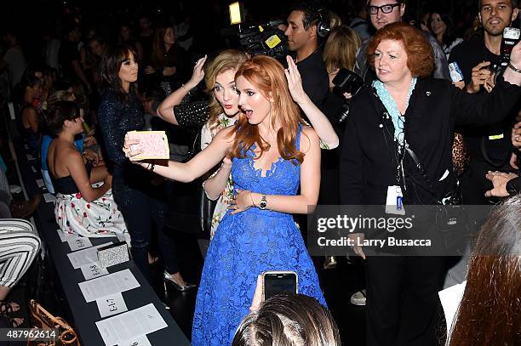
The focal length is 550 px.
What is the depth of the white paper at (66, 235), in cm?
376.1
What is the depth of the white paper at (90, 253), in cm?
339.6
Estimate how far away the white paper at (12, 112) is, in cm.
776.2
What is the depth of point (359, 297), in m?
3.609
